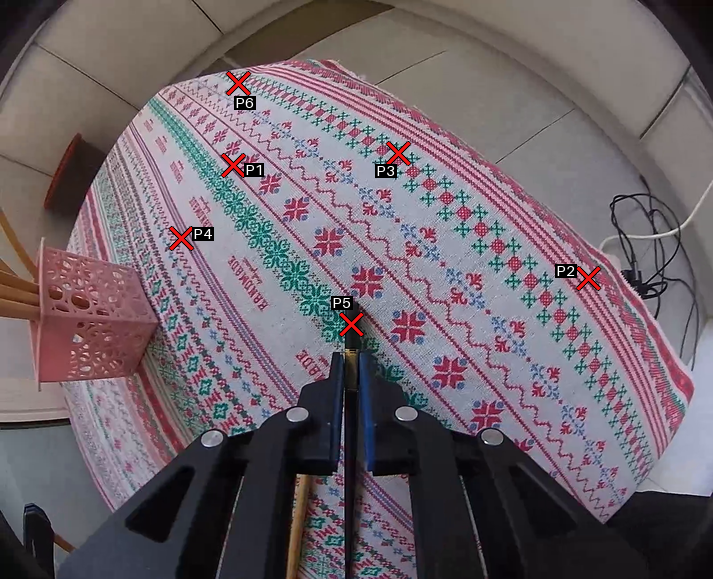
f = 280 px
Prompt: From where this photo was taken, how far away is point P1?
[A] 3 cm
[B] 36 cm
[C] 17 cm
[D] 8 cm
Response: [C]

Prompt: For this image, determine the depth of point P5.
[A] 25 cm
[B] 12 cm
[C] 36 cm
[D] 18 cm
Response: [B]

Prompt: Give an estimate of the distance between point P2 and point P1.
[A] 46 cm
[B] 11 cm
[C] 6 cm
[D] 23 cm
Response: [D]

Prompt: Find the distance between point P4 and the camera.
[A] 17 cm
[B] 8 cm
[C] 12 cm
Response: [A]

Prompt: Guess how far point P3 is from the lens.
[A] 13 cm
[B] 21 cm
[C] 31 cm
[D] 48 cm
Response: [A]

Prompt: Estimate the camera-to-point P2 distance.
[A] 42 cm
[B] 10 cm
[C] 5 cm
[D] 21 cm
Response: [B]

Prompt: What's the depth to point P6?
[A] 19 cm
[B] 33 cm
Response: [A]

